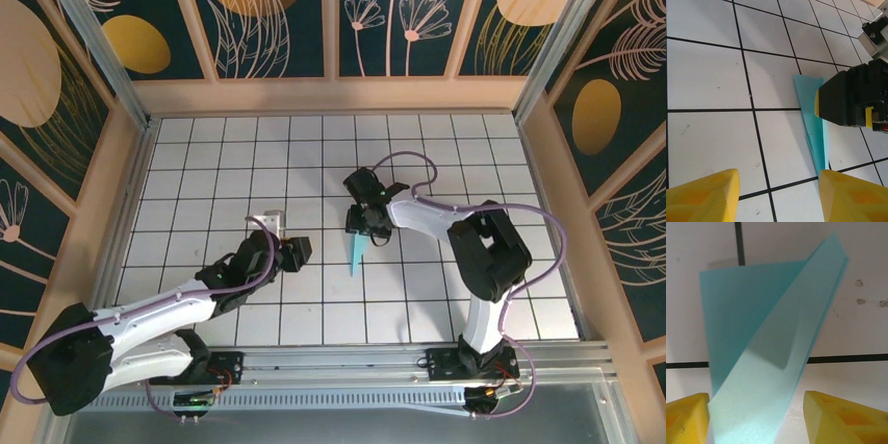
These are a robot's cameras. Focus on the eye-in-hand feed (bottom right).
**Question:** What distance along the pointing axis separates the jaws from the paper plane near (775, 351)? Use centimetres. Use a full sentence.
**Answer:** Measured along the approach axis, the fingertips are short of the paper plane near (775, 351) by 2.3 cm.

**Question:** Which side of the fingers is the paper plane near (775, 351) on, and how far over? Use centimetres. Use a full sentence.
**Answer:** Lining my fingers up with the paper plane near (775, 351) takes a sideways move of 1.2 cm to the right.

